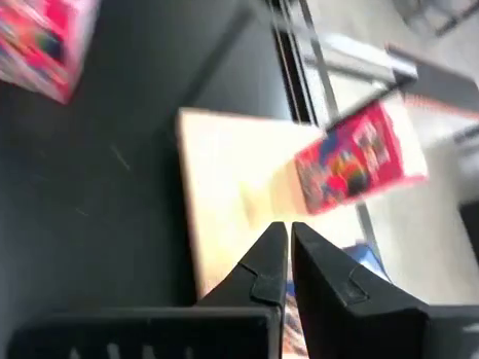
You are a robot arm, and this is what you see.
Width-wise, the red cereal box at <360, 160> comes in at 3.0 inches.
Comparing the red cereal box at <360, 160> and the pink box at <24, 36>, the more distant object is the red cereal box.
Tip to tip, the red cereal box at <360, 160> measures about 5.0 inches.
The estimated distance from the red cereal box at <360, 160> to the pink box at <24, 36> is 11.5 inches.
